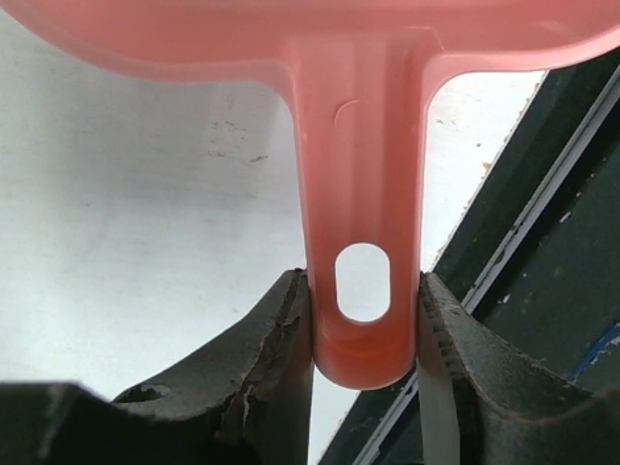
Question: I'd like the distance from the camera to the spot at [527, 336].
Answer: Roughly 0.240 m.

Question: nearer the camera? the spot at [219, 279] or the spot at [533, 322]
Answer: The nearer one is the spot at [219, 279].

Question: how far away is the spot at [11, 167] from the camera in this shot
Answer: Maybe 0.164 m.

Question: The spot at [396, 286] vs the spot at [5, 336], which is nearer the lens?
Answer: The spot at [396, 286] is the nearer one.

